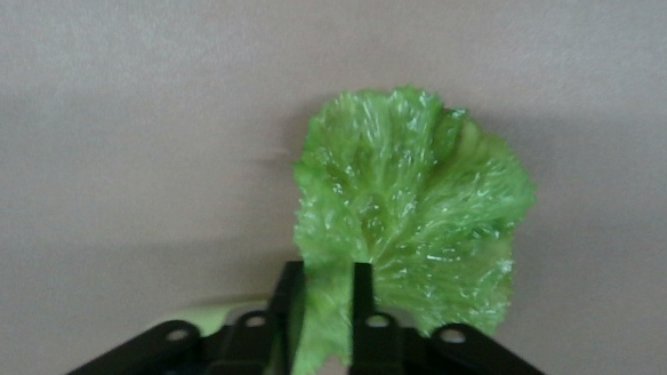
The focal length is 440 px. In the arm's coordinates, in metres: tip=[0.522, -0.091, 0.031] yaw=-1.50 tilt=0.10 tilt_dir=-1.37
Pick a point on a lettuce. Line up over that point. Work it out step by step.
Lettuce: at (411, 192)
Going straight down, the gripper lands at: (327, 300)
Gap right in the image ≈ 0.036 m
Gap up in the image ≈ 0.038 m
Image right, in the arm's axes = (cos(yaw), sin(yaw)) = (cos(-1.50), sin(-1.50)) = (0.071, -0.997)
Image up, in the arm's axes = (-sin(yaw), cos(yaw)) = (0.997, 0.071)
Move = gap right × image right + gap up × image up = 0.036 × (0.071, -0.997) + 0.038 × (0.997, 0.071) = (0.040, -0.033) m
New position = tip + move = (0.522, -0.091) + (0.040, -0.033) = (0.562, -0.124) m
Length of the move = √(0.040² + (-0.033)²) = 0.052 m
Already lined up (within 0.02 m)? 0.052 ≥ 0.02, so no
